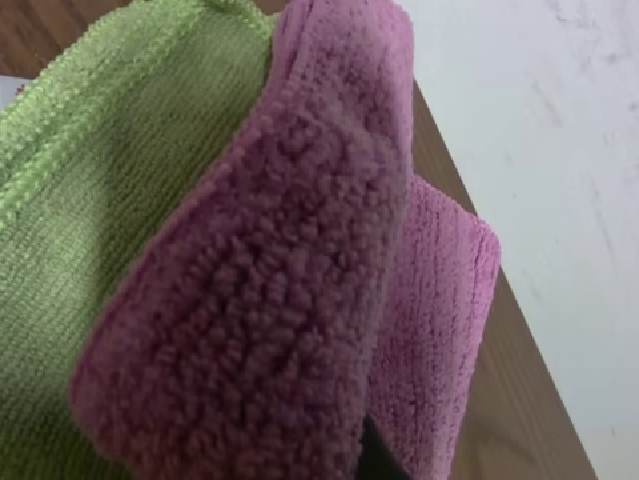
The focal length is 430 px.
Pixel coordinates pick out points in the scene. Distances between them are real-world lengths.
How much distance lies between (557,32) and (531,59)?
0.016m

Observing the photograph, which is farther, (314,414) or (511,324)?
(511,324)

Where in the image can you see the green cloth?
(37, 254)

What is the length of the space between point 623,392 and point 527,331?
11.5 cm

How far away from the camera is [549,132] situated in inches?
10.01

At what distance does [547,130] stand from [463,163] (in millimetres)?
50

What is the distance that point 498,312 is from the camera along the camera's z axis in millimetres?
286

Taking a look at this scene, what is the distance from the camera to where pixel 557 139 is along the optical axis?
0.255 meters

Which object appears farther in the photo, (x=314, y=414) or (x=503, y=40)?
(x=503, y=40)

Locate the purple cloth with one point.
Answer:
[264,307]

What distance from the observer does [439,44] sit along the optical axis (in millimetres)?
244

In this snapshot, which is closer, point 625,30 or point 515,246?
point 625,30

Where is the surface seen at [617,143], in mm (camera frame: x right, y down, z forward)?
(167, -54, 245)

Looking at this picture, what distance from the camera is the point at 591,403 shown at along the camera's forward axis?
366 millimetres

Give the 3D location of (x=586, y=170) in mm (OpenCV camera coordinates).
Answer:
(158, -41, 259)

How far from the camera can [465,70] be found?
9.80 inches

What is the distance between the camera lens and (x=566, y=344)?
0.337m

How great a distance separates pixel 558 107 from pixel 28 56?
251mm

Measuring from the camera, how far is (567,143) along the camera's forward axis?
0.254 m
